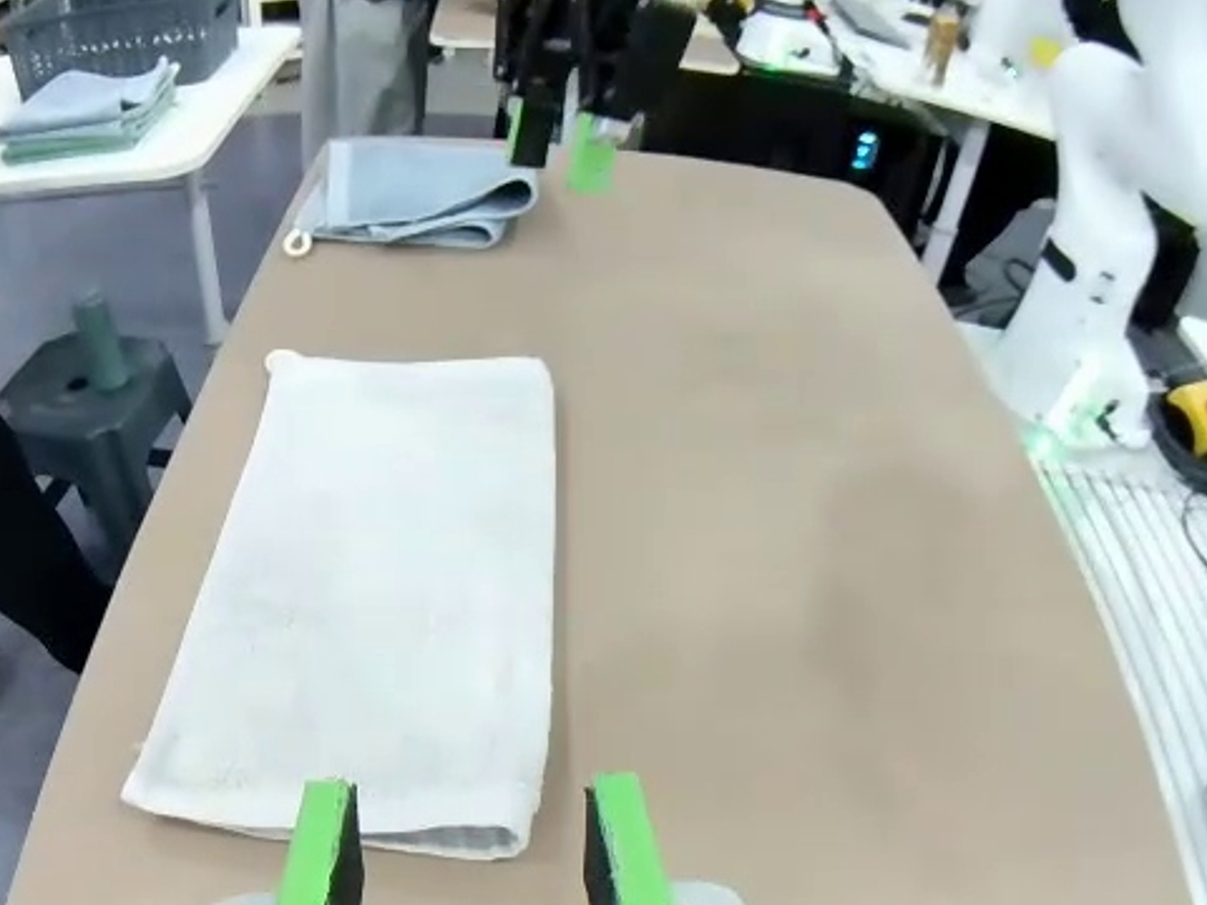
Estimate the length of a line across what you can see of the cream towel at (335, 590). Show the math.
Actual size: about 19.0 cm
Endpoints: (203, 576), (551, 615)
Size in the image = sqrt((551 - 203)^2 + (615 - 576)^2) = 350 px
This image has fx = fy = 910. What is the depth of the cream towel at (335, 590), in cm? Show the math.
Distance from the camera = focal length * actual size / size in the image = 910 * 19.0 / 350 = 49.4 cm
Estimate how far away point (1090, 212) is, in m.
0.677
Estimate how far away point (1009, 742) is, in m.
0.432
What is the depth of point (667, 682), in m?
0.454
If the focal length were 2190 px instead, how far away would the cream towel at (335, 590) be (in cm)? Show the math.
Distance from the camera = focal length * actual size / size in the image = 2190 * 19.0 / 350 = 118.9 cm
